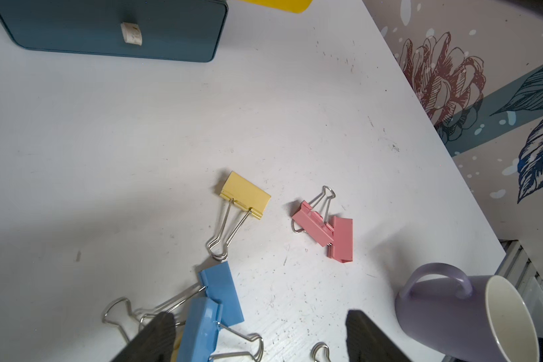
> If the blue clip @ (x=215, y=277) slid a bit rightward in the camera's view, would the room between it and the gripper become smaller or larger?
smaller
> Turn the image a quarter turn anticlockwise: which of the yellow clip @ (x=239, y=190) or the blue clip @ (x=215, y=277) is then nearer the left-hand edge?
the yellow clip
